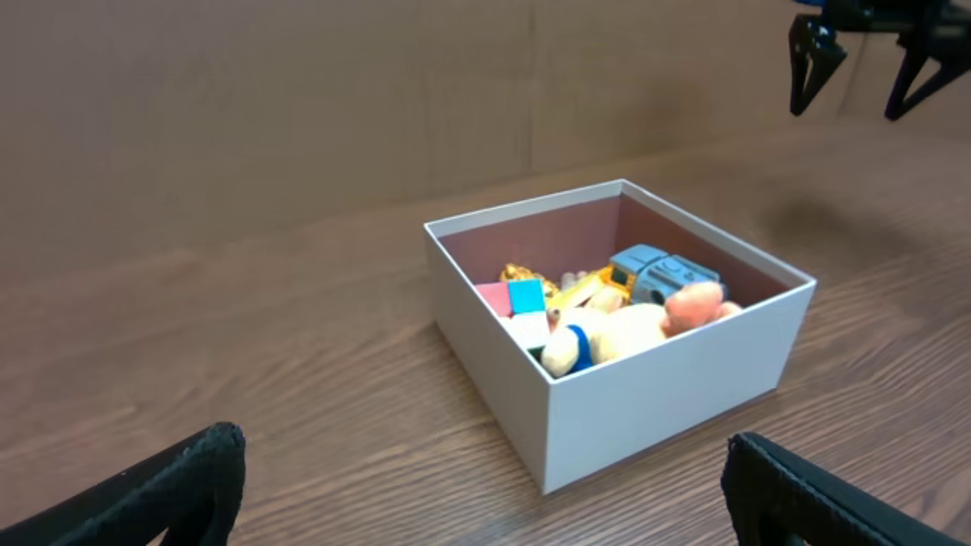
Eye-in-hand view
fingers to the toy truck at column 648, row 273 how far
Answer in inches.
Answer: 11.3in.
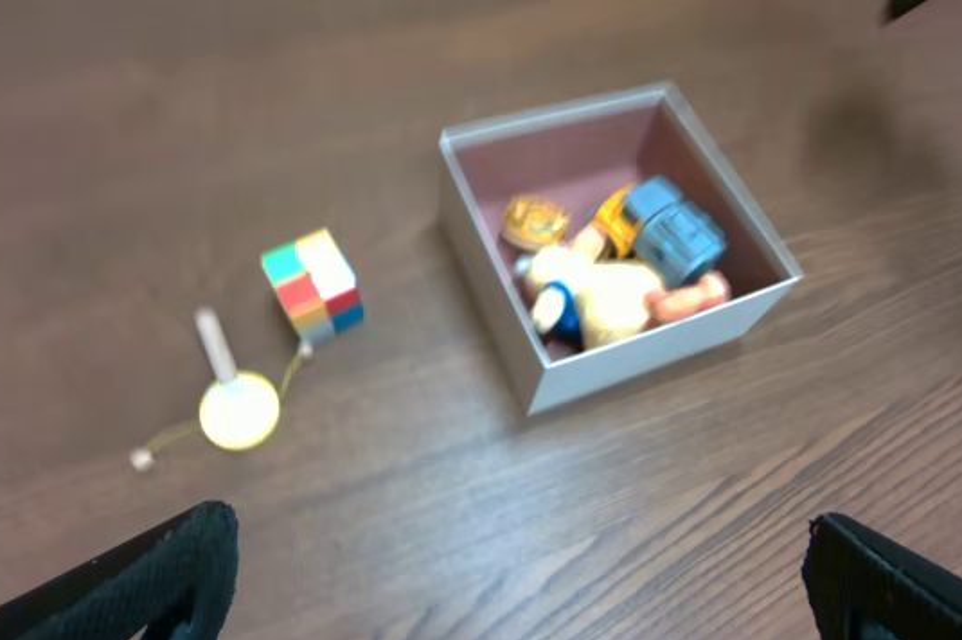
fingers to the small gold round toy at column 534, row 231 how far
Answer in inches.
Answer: 14.4in.
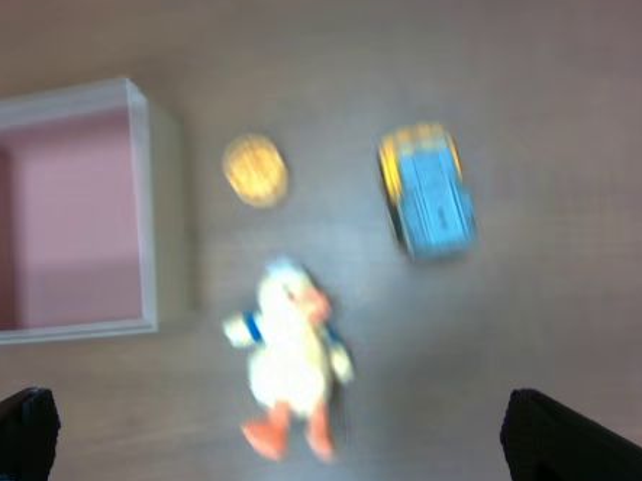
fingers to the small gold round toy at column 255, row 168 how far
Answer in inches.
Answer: 13.0in.
